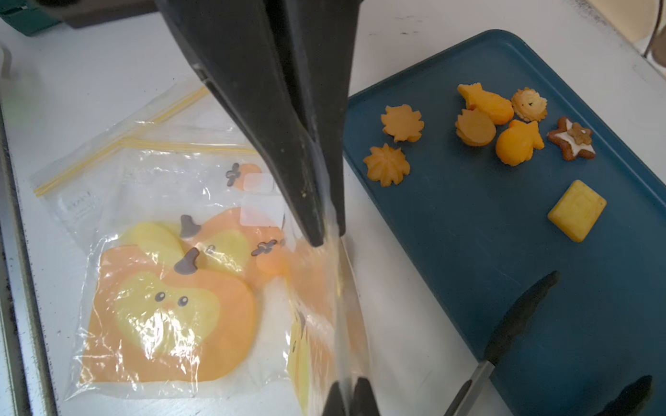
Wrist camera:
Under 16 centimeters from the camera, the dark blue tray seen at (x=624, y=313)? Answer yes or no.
no
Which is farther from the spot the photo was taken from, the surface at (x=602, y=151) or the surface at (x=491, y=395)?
the surface at (x=602, y=151)
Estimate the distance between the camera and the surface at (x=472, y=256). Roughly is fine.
29 centimeters
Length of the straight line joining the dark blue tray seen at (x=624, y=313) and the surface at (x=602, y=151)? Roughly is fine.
17 centimeters
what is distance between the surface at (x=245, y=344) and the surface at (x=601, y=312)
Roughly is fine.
31 centimeters
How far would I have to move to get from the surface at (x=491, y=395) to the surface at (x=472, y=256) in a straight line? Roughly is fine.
11 centimeters
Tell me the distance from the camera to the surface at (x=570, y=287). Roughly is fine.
28 centimeters
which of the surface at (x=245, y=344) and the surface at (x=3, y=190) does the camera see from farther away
the surface at (x=3, y=190)
